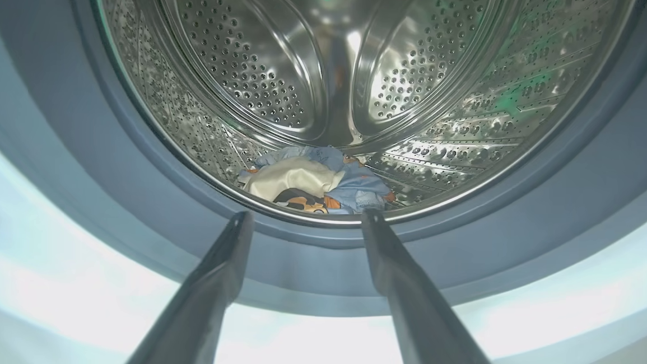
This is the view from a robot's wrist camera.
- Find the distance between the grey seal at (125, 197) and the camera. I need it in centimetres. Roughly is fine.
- 13 cm
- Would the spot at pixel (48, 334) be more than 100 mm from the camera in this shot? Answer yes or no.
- Yes
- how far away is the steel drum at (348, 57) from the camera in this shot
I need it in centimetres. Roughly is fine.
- 38 cm
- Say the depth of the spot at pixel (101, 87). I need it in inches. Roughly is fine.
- 5 in
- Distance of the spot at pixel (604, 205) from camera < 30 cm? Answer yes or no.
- Yes
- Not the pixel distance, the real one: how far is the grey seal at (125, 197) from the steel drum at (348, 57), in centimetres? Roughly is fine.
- 34 cm
